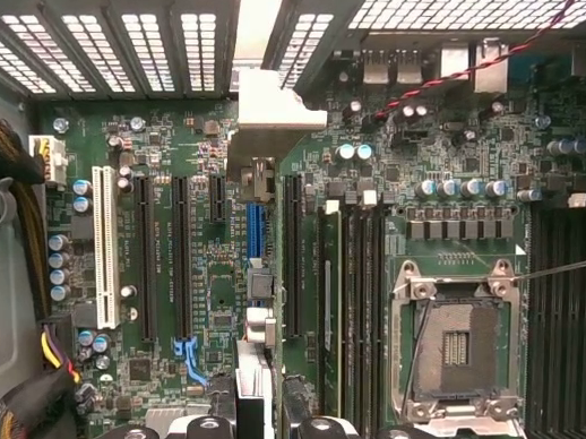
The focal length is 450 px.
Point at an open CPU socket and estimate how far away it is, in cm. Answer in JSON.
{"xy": [456, 346], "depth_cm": 25.7}
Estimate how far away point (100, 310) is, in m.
0.24
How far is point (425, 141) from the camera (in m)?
0.25
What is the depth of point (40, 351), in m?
0.25
